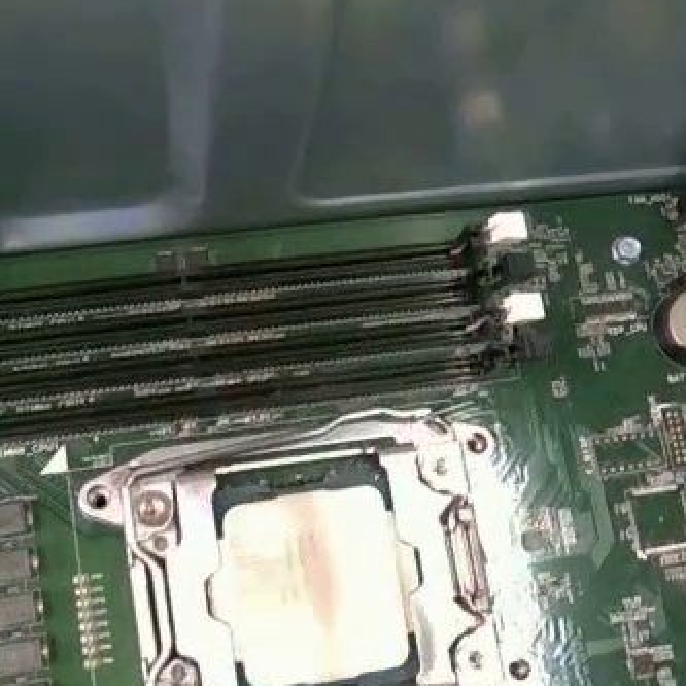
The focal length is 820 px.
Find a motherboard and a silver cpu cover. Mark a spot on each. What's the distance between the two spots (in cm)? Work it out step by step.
Motherboard: at (3, 544), depth ~ 18.9 cm
Silver cpu cover: at (314, 565), depth ~ 18.9 cm
Gap across the image ~ 7.2 cm
Depth gap = 18.9 - 18.9 = 0.0 cm
Distance = sqrt(gap across the image**2 + depth gap**2) = sqrt(7.2**2 + 0.0**2) = 7.2 cm
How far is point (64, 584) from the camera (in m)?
0.19
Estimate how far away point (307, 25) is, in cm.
13.7
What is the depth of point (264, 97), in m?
0.16
